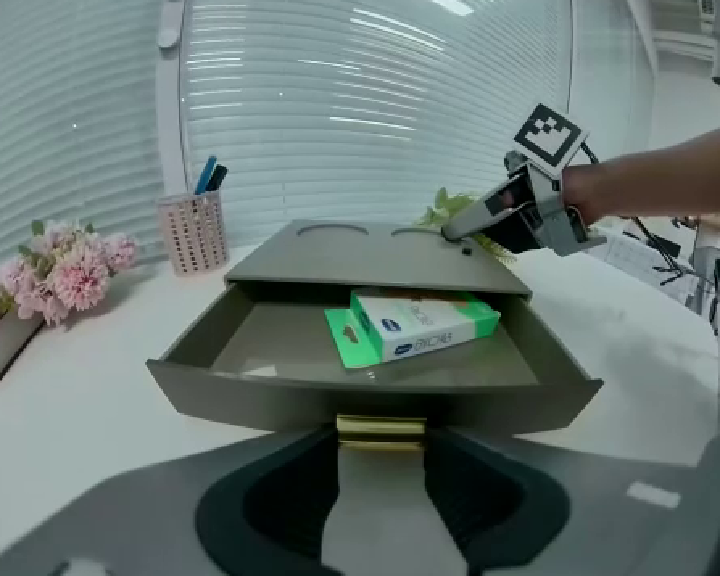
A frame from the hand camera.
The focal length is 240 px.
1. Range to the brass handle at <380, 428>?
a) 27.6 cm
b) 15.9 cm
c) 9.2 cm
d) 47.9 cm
c
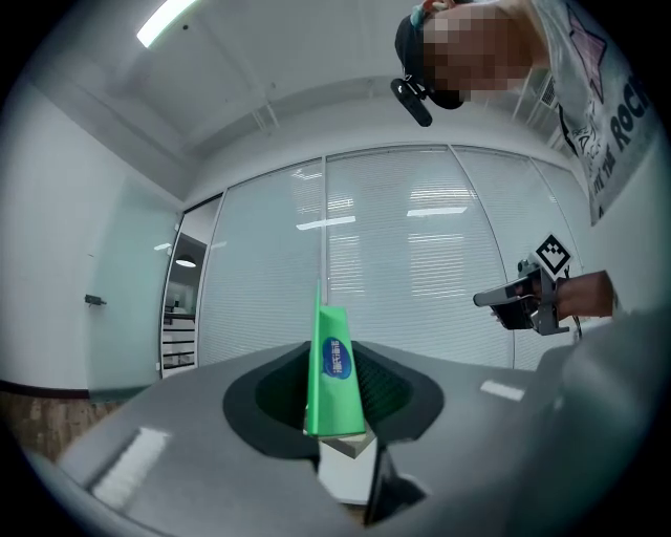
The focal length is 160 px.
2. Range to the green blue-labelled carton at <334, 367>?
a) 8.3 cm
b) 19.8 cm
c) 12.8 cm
a
